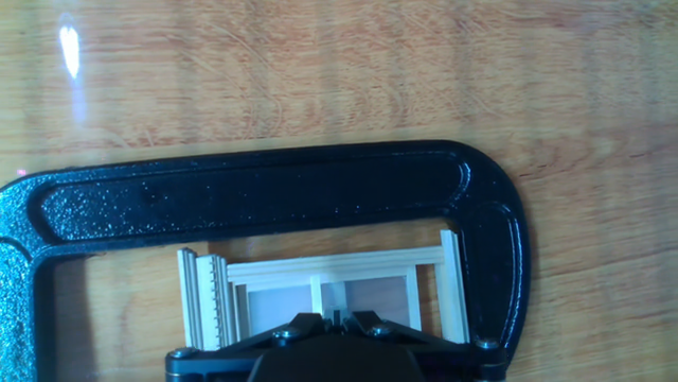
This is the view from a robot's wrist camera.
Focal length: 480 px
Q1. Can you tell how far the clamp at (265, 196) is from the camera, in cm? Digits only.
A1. 26.2

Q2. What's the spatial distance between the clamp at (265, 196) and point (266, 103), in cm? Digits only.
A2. 5.5

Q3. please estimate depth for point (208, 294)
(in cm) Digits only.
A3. 24.6

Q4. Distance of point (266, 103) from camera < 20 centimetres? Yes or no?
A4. No

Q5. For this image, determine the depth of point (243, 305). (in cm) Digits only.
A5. 26.3

